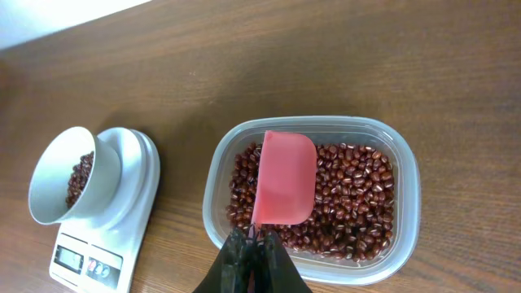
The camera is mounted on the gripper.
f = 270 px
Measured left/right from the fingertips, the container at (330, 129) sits 5.6 cm right.
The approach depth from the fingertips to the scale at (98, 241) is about 18.3 cm.
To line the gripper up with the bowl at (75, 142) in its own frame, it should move 24.7 cm left and 7.1 cm down.
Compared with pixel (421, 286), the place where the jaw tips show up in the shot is higher.
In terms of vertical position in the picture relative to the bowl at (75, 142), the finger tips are further down.
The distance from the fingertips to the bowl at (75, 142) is 35.7 cm.
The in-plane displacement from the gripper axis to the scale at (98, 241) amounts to 20.6 cm left and 18.0 cm down.
